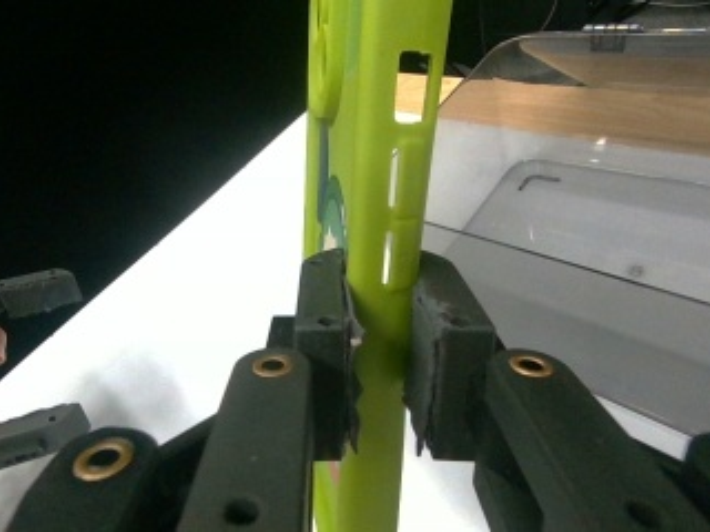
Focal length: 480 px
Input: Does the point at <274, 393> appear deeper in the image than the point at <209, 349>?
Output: no
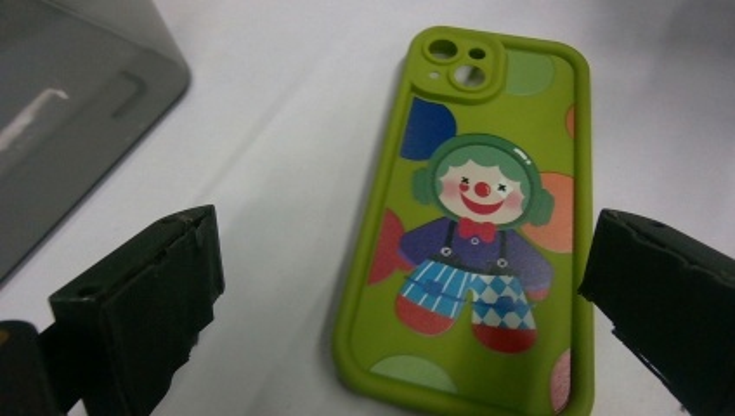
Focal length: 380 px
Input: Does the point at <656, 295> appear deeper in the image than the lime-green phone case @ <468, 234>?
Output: no
